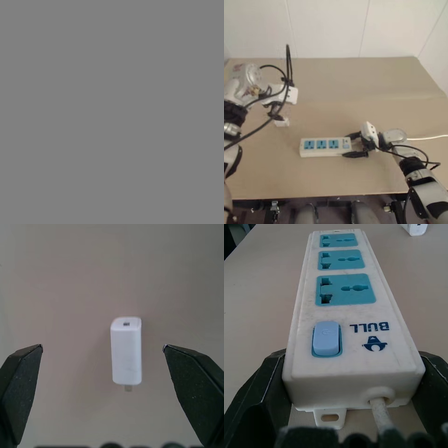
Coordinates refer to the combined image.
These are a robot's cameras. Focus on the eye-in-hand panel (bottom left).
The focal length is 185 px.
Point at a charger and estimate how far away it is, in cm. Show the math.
Position in the image: (126, 351)
Endpoints: (111, 353), (141, 353)
Apparent size = 141 − 111 = 30 px
Physical size ≈ 2.2 cm
Depth = focal length × physical size ÷ apparent size = 185 × 2.2 ÷ 30 = 13.6 cm
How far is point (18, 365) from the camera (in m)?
0.071
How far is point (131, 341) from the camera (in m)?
0.134
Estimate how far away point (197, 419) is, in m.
0.073
